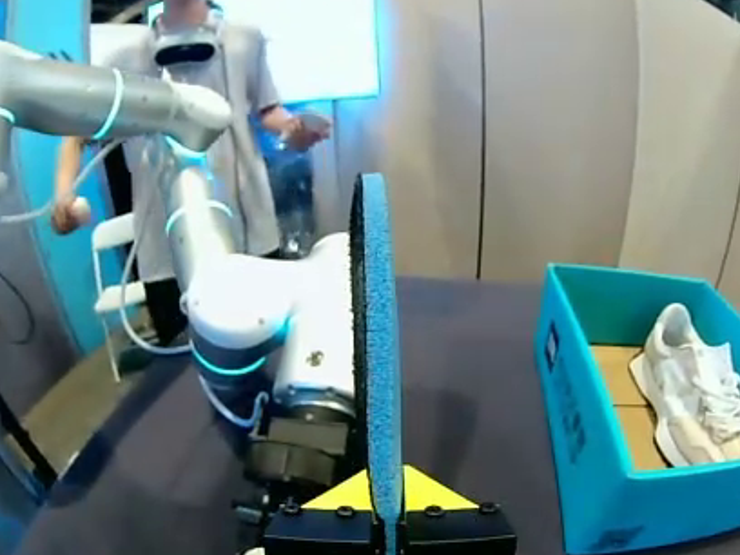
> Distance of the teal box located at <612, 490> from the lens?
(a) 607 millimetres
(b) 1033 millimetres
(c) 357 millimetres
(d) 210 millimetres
d
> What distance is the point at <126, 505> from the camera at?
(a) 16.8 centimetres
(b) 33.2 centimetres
b
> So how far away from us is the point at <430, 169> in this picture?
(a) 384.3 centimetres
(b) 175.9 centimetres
b
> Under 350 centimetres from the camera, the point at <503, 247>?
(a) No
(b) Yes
b
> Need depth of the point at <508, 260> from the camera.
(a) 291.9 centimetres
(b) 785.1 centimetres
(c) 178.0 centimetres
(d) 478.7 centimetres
c
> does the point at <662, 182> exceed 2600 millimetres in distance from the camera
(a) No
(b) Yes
a
